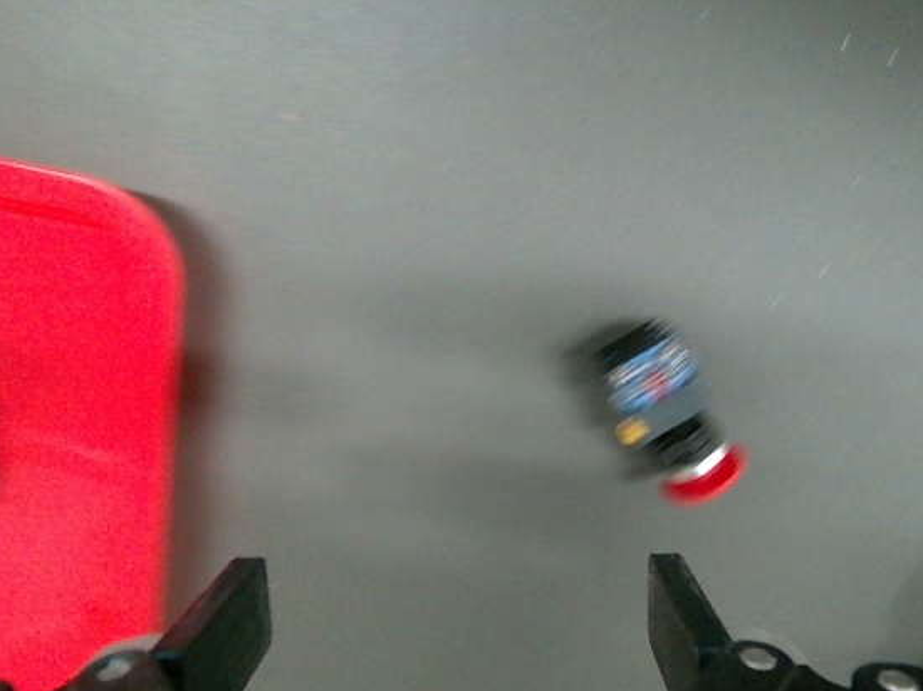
Q: how far sideways is the red tray seen at <59, 448> from the tool tip
A: From here, 18.6 cm left.
Q: How far must the jaws travel forward to reach the level of the red tray seen at <59, 448>?
A: Around 12.2 cm to go.
